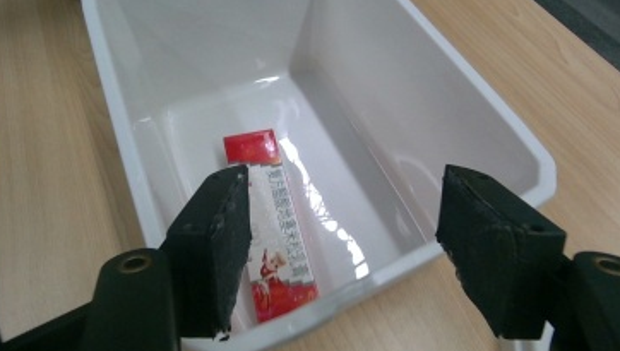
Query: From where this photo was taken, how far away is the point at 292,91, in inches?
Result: It's about 13.8 inches away.
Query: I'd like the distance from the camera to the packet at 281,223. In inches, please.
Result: Around 10.2 inches.
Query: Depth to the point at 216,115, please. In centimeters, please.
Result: Somewhere near 33.2 centimeters.
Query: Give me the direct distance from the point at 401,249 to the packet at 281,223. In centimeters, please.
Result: Close to 9.4 centimeters.
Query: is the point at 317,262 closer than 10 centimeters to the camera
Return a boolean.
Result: false
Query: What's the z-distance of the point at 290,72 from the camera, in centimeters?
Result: Looks like 35.7 centimeters.
